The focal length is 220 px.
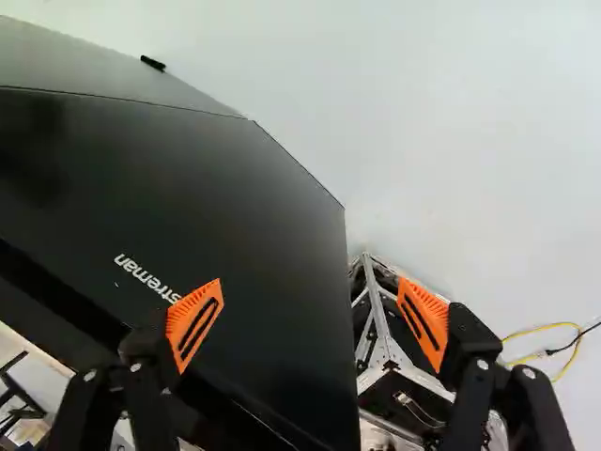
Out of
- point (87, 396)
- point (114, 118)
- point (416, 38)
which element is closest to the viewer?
point (87, 396)

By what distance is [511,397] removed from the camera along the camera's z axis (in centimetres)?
10.0

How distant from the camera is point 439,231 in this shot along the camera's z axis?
0.882 metres

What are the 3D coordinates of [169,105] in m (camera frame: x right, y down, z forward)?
(-0.269, -0.249, 0.425)

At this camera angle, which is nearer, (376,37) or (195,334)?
(195,334)

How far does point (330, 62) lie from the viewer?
2.324ft

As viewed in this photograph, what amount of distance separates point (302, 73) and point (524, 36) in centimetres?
66.1

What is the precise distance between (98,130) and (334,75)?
69.6 cm

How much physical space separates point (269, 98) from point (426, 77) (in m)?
0.512

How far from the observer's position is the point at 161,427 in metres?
0.081

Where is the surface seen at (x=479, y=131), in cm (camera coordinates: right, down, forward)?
(56.1, -34.5, 73.2)

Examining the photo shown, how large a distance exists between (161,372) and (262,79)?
34.55 inches

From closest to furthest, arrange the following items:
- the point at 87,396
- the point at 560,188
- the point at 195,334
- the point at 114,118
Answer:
the point at 87,396 < the point at 195,334 < the point at 114,118 < the point at 560,188

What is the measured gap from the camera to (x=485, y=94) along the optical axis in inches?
27.12

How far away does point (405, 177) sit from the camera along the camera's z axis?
817 mm

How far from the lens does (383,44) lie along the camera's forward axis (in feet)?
2.206

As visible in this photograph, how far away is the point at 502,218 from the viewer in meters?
0.832

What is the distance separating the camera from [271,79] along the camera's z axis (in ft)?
2.448

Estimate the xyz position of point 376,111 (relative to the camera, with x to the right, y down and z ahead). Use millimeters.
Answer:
(222, -415, 747)

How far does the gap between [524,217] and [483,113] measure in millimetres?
420

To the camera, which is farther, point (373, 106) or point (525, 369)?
point (373, 106)

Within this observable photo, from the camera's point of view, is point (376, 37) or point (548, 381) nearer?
point (548, 381)

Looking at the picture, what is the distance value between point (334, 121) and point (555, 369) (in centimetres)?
161.2
